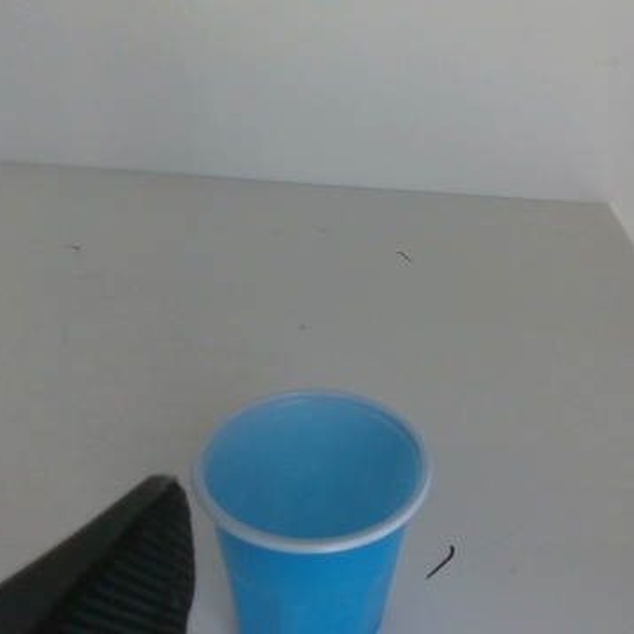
gripper advance to level with the cup	0.143 m
lateral move to align with the cup	left 0.035 m
